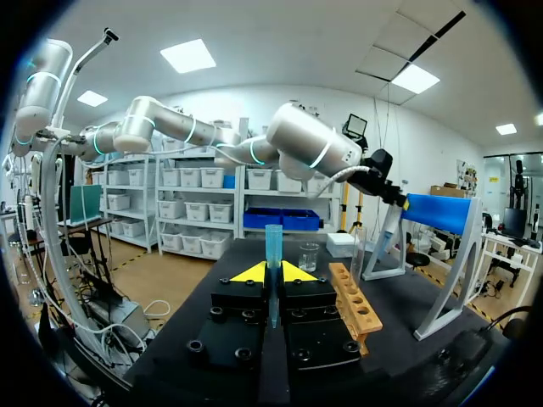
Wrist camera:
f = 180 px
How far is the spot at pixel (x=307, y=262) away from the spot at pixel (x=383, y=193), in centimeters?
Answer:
30.6 centimeters
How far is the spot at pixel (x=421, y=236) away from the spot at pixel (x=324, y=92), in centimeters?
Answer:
286.5 centimeters
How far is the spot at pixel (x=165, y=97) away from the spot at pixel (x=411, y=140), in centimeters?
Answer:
450.5 centimeters
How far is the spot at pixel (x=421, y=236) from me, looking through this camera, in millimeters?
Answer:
2241 millimeters
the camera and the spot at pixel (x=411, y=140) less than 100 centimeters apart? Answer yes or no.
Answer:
No
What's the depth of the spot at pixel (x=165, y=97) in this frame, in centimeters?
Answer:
244.1 centimeters
